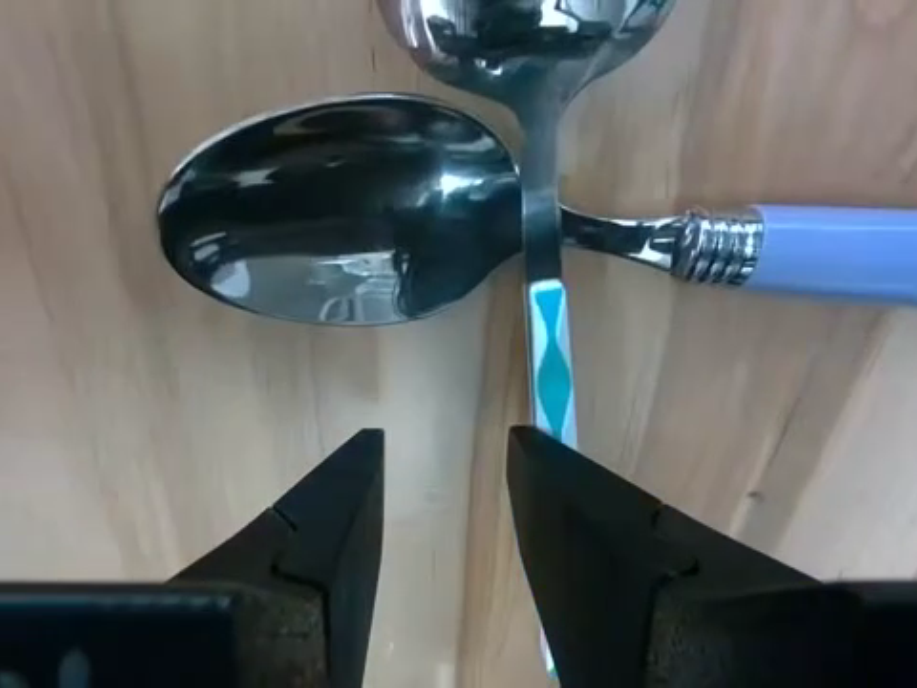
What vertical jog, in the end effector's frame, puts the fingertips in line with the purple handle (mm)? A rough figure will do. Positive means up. 38
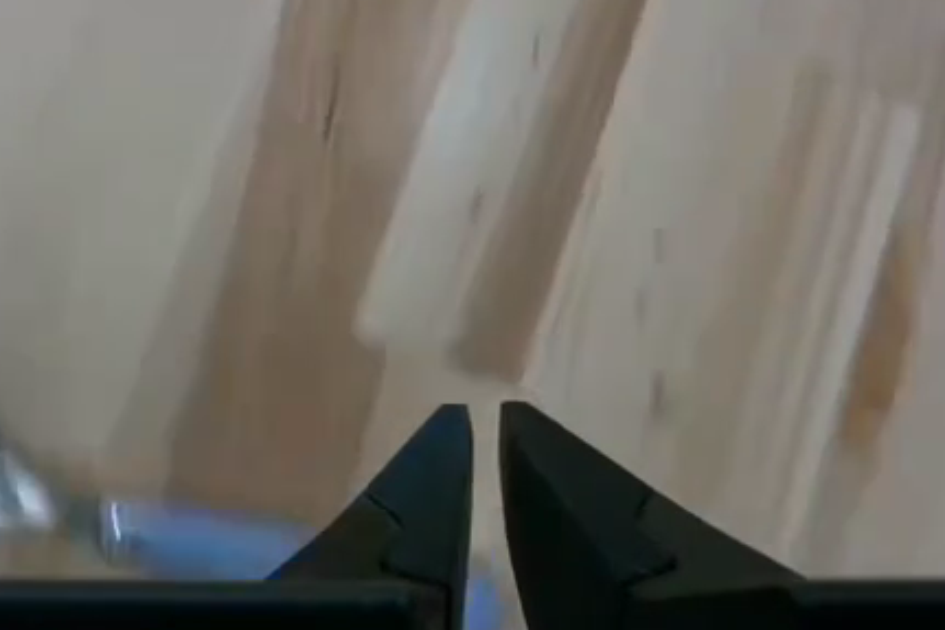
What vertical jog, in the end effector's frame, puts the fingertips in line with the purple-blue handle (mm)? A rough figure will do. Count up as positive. -50
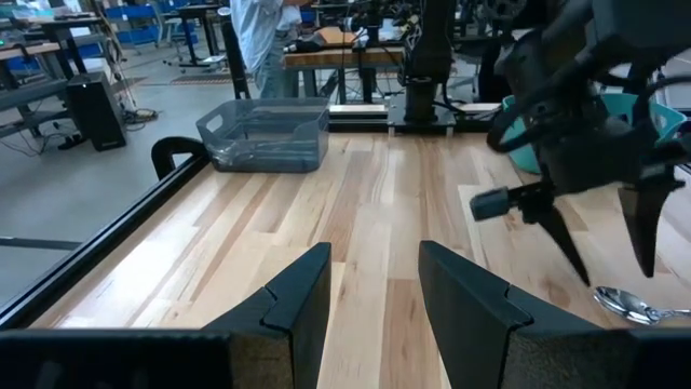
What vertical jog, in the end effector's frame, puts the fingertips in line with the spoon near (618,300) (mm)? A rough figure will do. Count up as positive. -126
